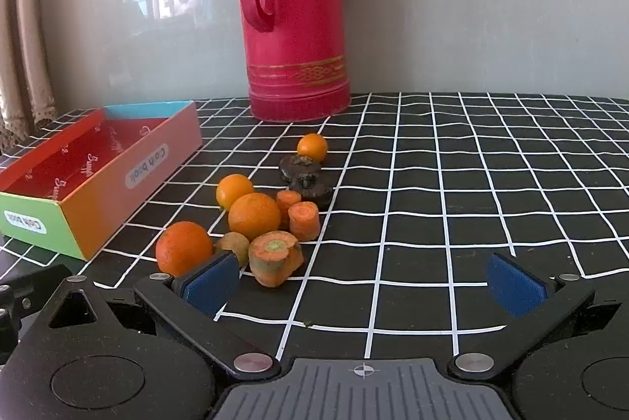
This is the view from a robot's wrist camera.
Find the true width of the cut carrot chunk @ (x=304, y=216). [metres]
Just about 0.022 metres.

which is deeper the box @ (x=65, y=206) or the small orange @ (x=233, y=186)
It would be the small orange.

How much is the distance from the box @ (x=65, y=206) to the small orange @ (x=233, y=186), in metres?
It's about 0.145 metres.

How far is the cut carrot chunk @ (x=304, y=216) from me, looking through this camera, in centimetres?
It's roughly 27.3 centimetres from the lens.

